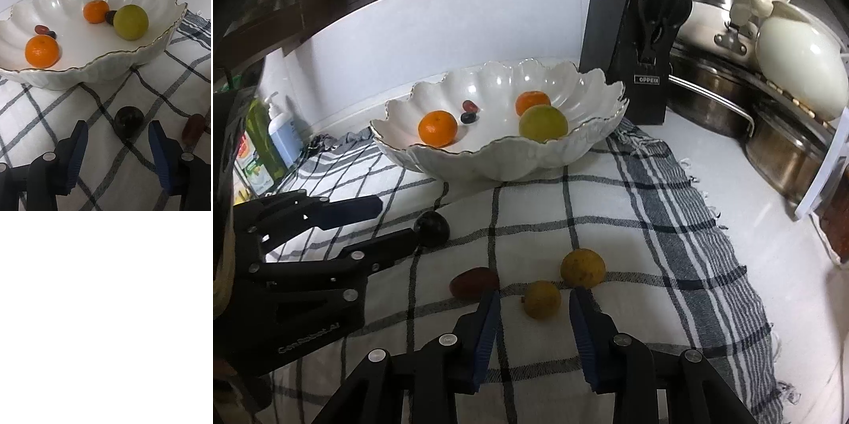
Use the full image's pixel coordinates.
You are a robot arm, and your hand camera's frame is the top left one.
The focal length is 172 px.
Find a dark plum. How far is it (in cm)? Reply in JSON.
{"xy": [129, 121], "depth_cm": 14.2}
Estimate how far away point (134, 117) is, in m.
0.144
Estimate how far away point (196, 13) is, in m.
0.289
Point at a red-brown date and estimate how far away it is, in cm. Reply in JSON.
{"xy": [194, 128], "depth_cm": 13.6}
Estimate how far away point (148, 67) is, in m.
0.208
